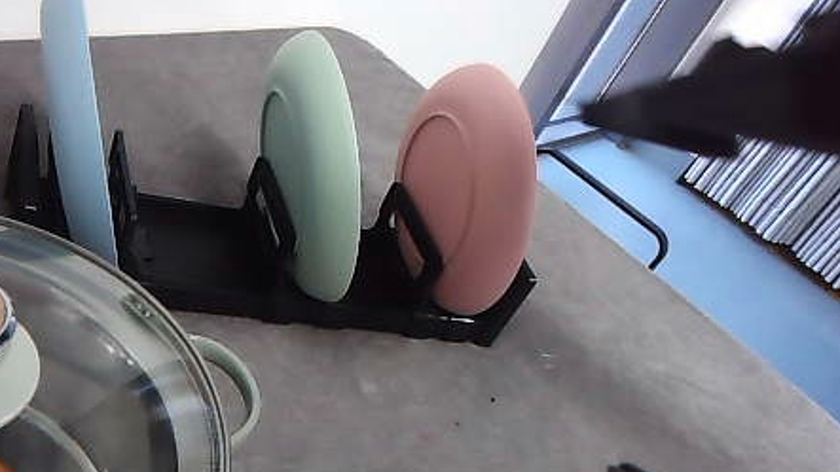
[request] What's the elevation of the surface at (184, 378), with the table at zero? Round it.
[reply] 13 cm
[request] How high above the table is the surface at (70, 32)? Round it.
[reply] 18 cm
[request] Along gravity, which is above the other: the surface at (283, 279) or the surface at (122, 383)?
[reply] The surface at (122, 383)
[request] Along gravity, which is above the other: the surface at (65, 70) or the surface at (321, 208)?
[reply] The surface at (65, 70)
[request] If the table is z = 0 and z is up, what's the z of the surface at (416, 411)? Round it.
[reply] 0 cm
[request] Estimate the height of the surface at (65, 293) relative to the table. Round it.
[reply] 12 cm
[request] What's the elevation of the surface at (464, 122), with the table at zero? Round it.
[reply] 17 cm
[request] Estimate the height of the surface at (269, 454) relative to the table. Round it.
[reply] 0 cm
